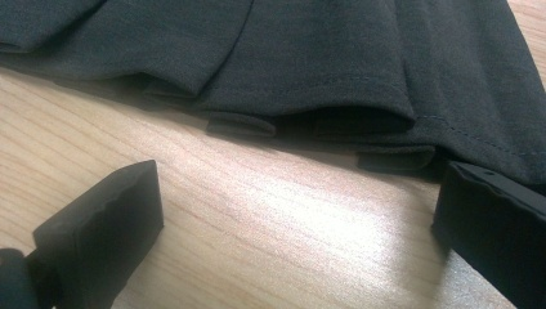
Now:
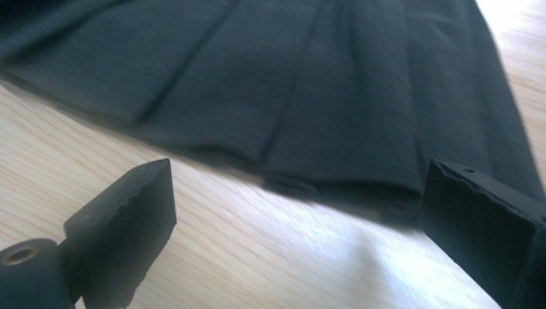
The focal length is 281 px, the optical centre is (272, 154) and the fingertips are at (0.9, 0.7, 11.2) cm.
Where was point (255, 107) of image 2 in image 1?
[199, 35]
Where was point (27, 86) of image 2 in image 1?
out of view
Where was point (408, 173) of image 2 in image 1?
[394, 93]
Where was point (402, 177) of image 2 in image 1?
[386, 97]
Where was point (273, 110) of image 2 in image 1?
[221, 37]
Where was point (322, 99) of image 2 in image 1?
[282, 23]
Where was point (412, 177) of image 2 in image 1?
[399, 97]
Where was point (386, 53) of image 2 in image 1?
out of view
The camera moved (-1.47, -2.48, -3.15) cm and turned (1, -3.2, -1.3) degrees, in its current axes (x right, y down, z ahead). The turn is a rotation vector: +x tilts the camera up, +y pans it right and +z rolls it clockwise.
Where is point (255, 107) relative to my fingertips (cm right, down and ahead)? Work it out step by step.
In image 1: (199, 35)
Lens distortion: small
Without the rotation = (199, 35) rotated by (-1, 3.2, 1.3) degrees = (219, 41)
Parallax in y = 41 - 107 = -66 px
Pixels from centre = 41 - 154 = -113 px
Depth = (focal length * move down - pixels from centre * move ahead) / parallax = (281 * (-2.48) - (-113) * (-3.15)) / (-66) = (-696.88 - 355.95) / (-66) = -1052.83 / (-66) = 16.0 cm
Right of the camera = (x - centre x) * depth / focal length = (255 - 272) * 16.0 / 281 = -1.0 cm
Down from the camera = (y - centre y) * depth / focal length = (107 - 154) * 16.0 / 281 = -2.7 cm
From the fingertips = (right, down, depth) - fingertips = (-1.0, -2.7, 16.0) - (0.9, 0.7, 11.2) = (-1.9, -3.4, 4.8) cm
Between the fingers? no
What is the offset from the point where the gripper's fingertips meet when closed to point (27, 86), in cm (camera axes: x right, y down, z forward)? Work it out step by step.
In image 1: out of view, so can't triangulate
Depth ≈ 19.2 cm
Right of the camera ≈ -16.9 cm
Down from the camera ≈ -4.7 cm
From the fingertips = (right, down, depth) - fingertips = (-16.9, -4.7, 19.2) - (0.9, 0.7, 11.2) = (-17.8, -5.4, 8.0) cm
Between the fingers? no
